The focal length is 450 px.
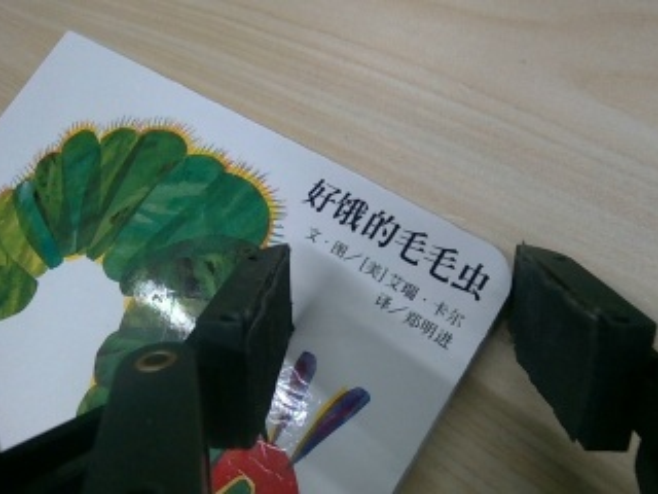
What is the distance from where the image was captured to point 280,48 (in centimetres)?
15.7

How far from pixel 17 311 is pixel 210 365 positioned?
0.374 feet

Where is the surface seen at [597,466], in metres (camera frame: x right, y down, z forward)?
(0.058, 0.047, 0.092)

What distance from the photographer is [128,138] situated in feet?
0.52

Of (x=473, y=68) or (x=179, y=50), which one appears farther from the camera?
(x=179, y=50)

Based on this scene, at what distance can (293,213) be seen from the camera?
130 mm

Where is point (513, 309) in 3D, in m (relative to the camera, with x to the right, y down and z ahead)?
(0.040, 0.013, 0.093)

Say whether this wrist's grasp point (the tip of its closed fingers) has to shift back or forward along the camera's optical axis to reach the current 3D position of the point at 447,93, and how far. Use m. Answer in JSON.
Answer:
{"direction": "forward", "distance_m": 0.019}

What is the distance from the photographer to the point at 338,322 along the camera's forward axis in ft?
0.35

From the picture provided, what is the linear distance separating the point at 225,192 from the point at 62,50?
0.363 feet

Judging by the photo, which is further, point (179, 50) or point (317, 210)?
point (179, 50)

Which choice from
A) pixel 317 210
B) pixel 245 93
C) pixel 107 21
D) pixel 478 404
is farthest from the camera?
pixel 107 21

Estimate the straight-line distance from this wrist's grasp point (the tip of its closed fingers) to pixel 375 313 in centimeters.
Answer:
1.2

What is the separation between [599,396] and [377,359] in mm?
54

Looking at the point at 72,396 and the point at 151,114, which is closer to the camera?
the point at 72,396

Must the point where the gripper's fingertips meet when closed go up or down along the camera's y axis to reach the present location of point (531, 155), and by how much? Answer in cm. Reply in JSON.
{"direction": "up", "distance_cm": 3.1}

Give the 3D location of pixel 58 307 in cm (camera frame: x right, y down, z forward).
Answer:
(-8.4, 1.9, 14.5)

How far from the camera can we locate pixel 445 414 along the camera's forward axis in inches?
4.15

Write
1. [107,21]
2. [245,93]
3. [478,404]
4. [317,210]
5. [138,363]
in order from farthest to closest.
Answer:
1. [107,21]
2. [245,93]
3. [317,210]
4. [478,404]
5. [138,363]

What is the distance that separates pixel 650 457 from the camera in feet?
0.20

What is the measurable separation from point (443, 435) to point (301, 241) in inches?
2.43

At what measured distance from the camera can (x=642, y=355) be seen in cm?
6.1

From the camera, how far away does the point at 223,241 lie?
13.4cm

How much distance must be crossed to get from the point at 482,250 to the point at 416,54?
0.07 metres

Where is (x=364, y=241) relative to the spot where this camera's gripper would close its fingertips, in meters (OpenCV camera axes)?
(-0.007, -0.008, 0.009)

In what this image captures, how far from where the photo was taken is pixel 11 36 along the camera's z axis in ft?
0.70

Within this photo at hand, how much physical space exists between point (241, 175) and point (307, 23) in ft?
0.20
